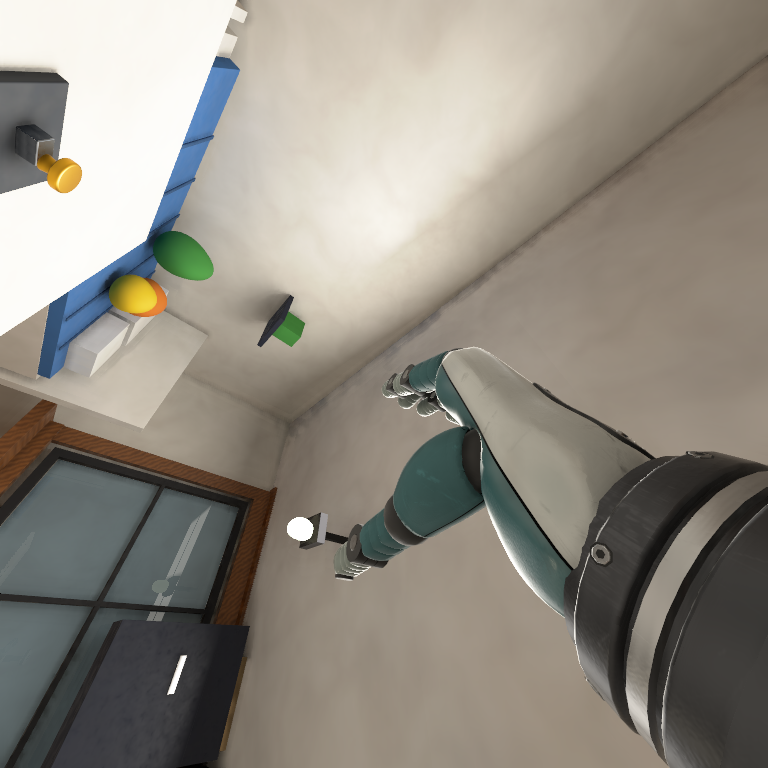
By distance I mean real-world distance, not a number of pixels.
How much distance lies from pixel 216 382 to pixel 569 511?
3.960 m

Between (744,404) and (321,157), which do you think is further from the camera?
(321,157)

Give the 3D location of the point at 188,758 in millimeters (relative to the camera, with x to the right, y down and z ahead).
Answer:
(-1209, 2316, 1760)

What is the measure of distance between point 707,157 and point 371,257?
2028mm

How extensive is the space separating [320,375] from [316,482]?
1221 millimetres

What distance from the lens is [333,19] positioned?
147.8cm

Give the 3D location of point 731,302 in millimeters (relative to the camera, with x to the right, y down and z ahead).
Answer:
(1401, -329, 1147)

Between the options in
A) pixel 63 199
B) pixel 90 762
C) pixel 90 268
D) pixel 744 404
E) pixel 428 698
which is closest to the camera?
pixel 63 199

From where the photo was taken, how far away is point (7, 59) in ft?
1.115

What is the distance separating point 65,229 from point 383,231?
6.378ft

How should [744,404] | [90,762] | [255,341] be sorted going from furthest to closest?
[255,341]
[90,762]
[744,404]

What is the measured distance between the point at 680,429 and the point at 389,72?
2285mm

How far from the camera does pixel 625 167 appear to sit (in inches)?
75.16

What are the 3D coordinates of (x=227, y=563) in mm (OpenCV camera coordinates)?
(-1462, 1677, 2659)

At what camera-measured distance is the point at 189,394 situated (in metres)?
3.246

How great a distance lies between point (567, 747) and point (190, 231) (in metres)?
3.390

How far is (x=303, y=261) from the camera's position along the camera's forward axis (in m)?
2.387

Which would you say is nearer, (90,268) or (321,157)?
(90,268)

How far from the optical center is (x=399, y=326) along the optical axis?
2863 mm

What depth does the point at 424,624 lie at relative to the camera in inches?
54.41

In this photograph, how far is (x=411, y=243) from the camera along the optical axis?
7.497 ft

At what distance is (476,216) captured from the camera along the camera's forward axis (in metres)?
2.146
